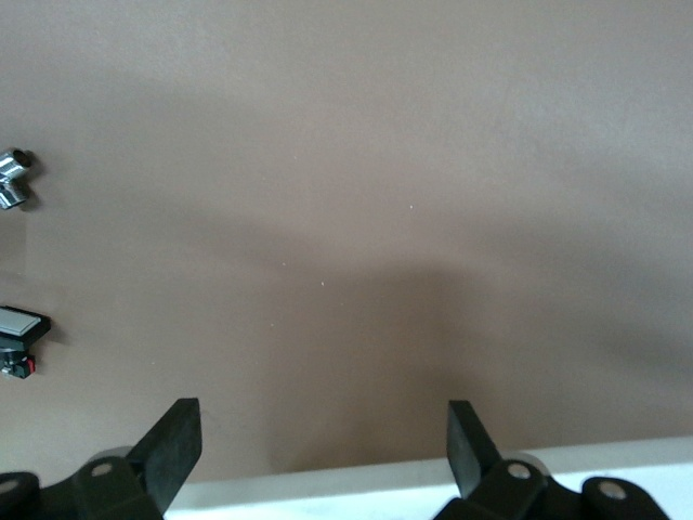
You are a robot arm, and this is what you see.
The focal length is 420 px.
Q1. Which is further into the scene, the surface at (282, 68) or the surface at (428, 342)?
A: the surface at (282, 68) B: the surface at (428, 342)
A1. B

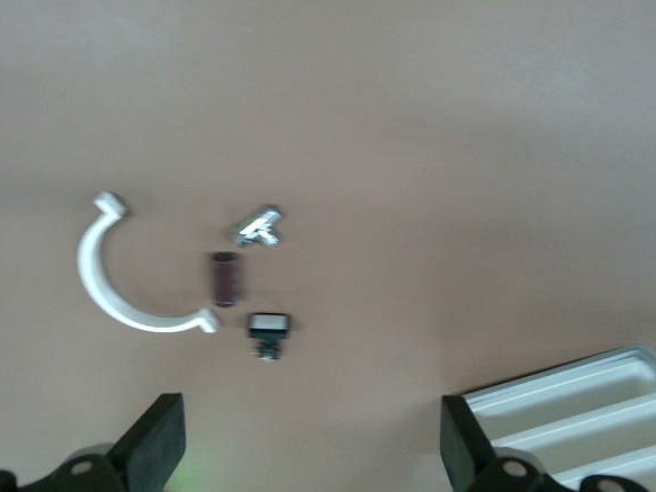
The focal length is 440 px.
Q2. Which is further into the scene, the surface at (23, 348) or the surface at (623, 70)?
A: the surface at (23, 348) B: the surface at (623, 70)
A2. A

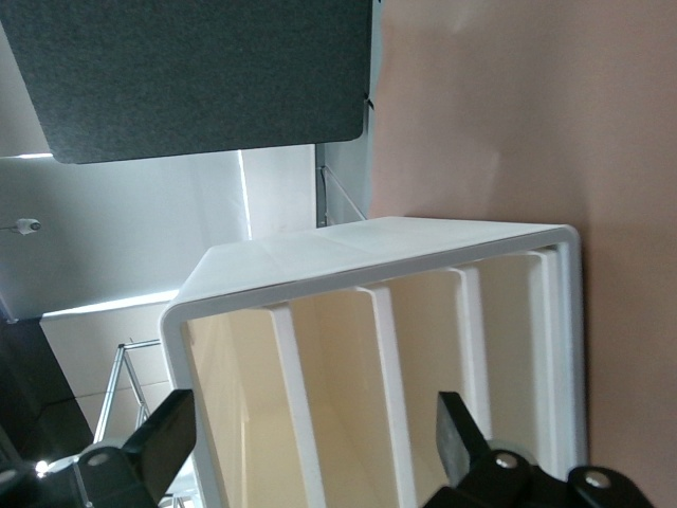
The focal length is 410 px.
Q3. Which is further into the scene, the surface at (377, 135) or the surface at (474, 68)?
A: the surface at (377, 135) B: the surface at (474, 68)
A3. A

